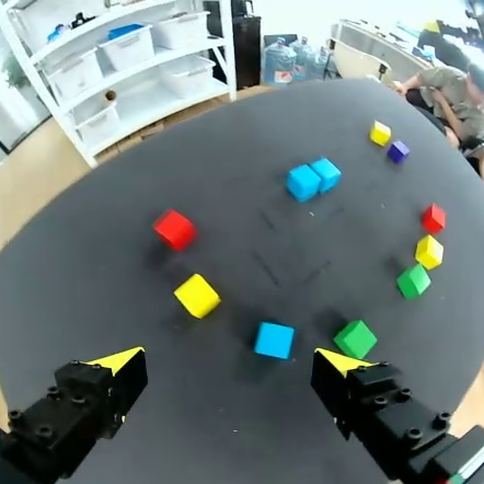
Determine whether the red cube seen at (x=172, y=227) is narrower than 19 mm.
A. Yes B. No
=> B.
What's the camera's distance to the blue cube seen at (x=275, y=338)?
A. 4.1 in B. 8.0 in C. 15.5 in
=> B.
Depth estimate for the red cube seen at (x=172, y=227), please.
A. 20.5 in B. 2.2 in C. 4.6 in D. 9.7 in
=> D.
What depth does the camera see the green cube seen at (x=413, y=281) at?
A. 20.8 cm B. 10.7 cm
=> A.
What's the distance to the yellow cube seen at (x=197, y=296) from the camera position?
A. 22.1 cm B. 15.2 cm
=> A.
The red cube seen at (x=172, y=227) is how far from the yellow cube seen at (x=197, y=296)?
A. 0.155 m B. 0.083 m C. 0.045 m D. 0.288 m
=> B.
